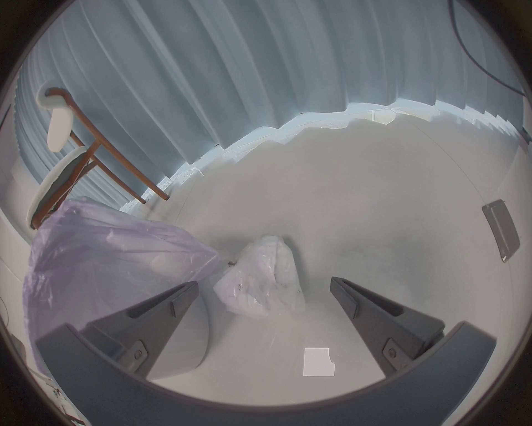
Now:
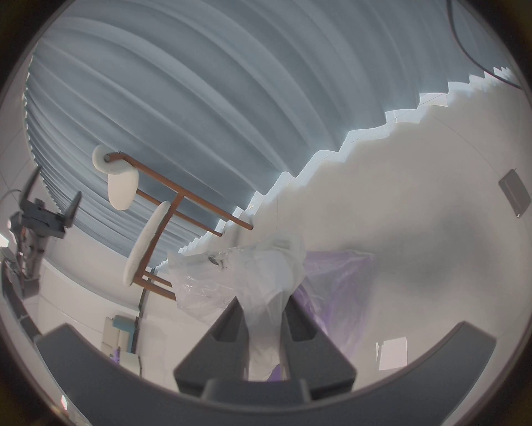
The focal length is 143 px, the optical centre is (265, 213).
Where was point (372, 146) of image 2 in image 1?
[320, 131]
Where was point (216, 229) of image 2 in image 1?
[143, 195]
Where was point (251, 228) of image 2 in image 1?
[166, 198]
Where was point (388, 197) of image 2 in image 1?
[313, 185]
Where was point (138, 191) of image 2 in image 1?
[72, 135]
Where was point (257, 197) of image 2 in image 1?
[187, 167]
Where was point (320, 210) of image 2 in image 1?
[230, 187]
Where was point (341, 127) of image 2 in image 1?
[290, 103]
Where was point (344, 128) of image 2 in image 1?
[294, 106]
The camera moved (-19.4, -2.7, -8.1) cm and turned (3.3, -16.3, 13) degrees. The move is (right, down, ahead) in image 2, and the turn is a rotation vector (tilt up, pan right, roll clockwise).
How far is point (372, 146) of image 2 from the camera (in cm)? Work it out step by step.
Match in image 1: (320, 131)
Lens distortion: too large to triangulate
Depth ≈ 45.0 cm
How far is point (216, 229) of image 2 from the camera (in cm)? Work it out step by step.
Match in image 1: (143, 195)
Lens distortion: too large to triangulate
Depth ≈ 105.0 cm
